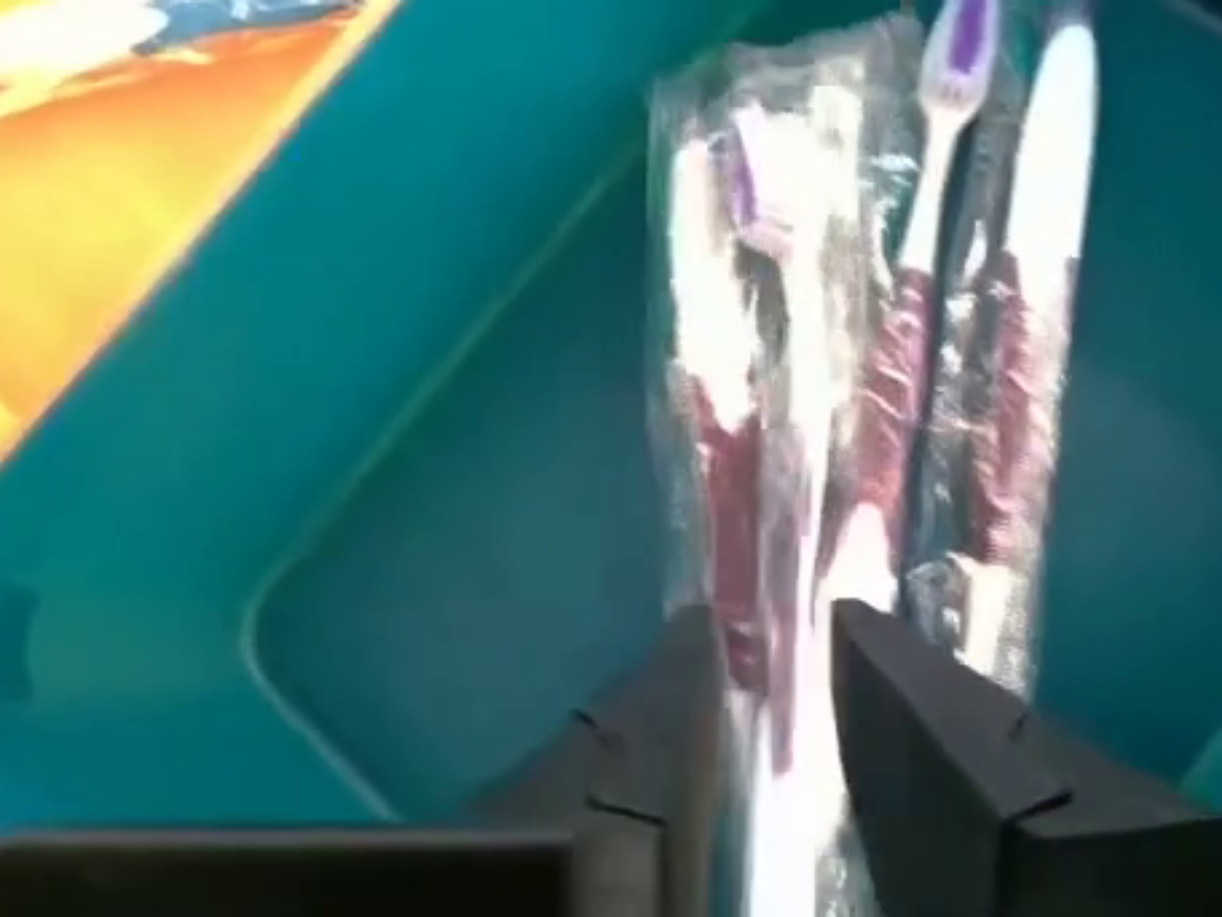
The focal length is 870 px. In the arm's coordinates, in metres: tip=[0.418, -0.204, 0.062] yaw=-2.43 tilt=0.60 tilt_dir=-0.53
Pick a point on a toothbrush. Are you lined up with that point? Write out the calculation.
Toothbrush: pixel (1051, 159)
Going straight down, the gripper lands at: (810, 637)
Offset right in the picture ≈ 0.044 m
Offset up in the picture ≈ 0.083 m
Picture right, in the arm's axes = (cos(yaw), sin(yaw)) = (cos(-2.43), sin(-2.43)) = (-0.757, -0.653)
Picture up, in the arm's axes = (-sin(yaw), cos(yaw)) = (0.653, -0.757)
Move = offset right × picture right + offset up × picture up = 0.044 × (-0.757, -0.653) + 0.083 × (0.653, -0.757) = (0.021, -0.092) m
Goal = tip + move = (0.418, -0.204) + (0.021, -0.092) = (0.439, -0.296) m
Length of the move = √(0.021² + (-0.092)²) = 0.094 m
Lined up (within 0.02 m)? 0.094 ≥ 0.02, so no
